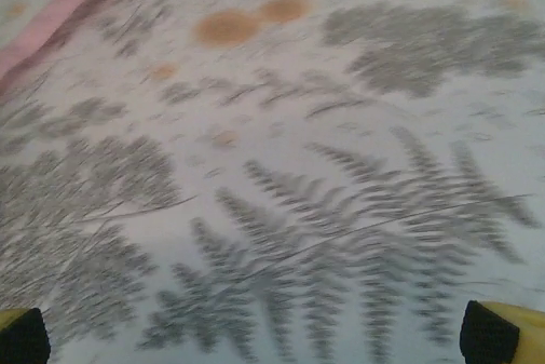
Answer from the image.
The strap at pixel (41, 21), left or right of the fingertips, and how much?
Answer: 13.3 cm left
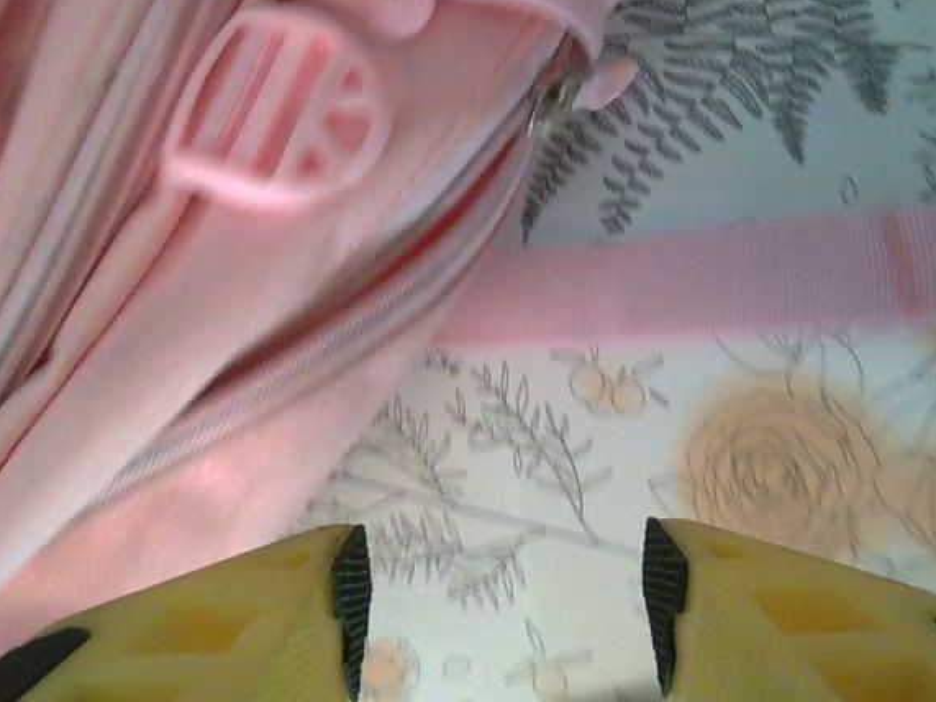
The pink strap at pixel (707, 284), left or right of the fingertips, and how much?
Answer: 4.9 cm right
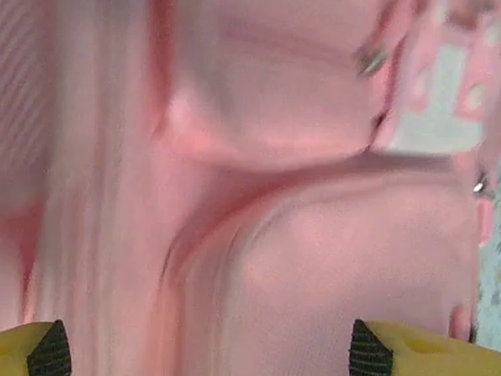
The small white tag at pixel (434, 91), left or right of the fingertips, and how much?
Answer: 10.9 cm right
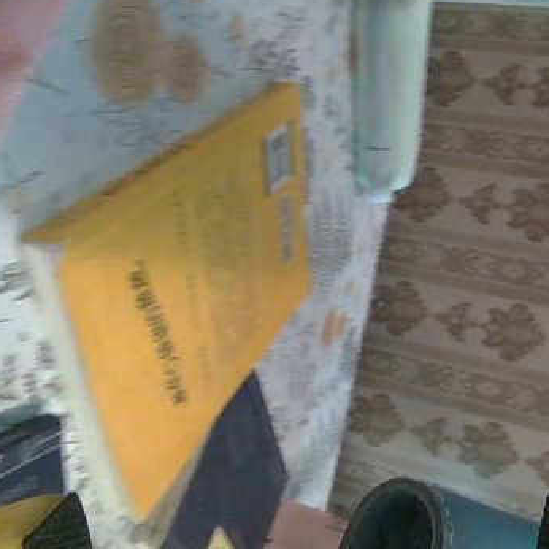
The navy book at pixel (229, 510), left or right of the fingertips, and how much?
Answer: 5.3 cm left
